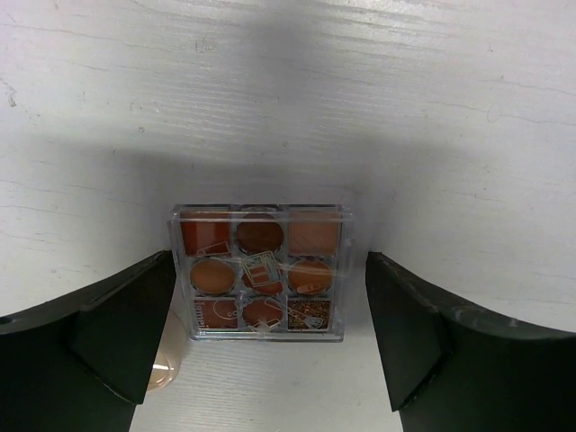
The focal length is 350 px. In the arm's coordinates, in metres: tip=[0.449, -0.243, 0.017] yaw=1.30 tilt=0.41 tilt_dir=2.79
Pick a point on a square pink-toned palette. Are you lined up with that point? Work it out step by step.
Square pink-toned palette: pixel (259, 273)
Spot straight below the gripper: (268, 259)
Error right in the image ≈ -0.004 m
Error up in the image ≈ -0.004 m
Image right, in the arm's axes = (cos(yaw), sin(yaw)) = (cos(1.30), sin(1.30)) = (0.267, 0.964)
Image up, in the arm's axes = (-sin(yaw), cos(yaw)) = (-0.964, 0.267)
Move = error right * image right + error up * image up = -0.004 * (0.267, 0.964) + (-0.004) * (-0.964, 0.267) = (0.003, -0.005) m
Goal = tip + move = (0.449, -0.243) + (0.003, -0.005) = (0.452, -0.248) m
Distance to move = sqrt(0.003^2 + (-0.005)^2) = 0.006 m
Lined up (within 0.02 m)? 0.006 < 0.02, so yes
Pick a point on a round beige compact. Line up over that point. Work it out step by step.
Round beige compact: pixel (166, 369)
Spot straight below the gripper: (268, 259)
Error right in the image ≈ -0.048 m
Error up in the image ≈ -0.052 m
Image right, in the arm's axes = (cos(yaw), sin(yaw)) = (cos(1.30), sin(1.30)) = (0.267, 0.964)
Image up, in the arm's axes = (-sin(yaw), cos(yaw)) = (-0.964, 0.267)
Move = error right * image right + error up * image up = -0.048 * (0.267, 0.964) + (-0.052) * (-0.964, 0.267) = (0.037, -0.060) m
Goal = tip + move = (0.449, -0.243) + (0.037, -0.060) = (0.486, -0.303) m
Distance to move = sqrt(0.037^2 + (-0.060)^2) = 0.070 m
Lined up to begin with (within 0.02 m)? 0.070 >= 0.02, so no
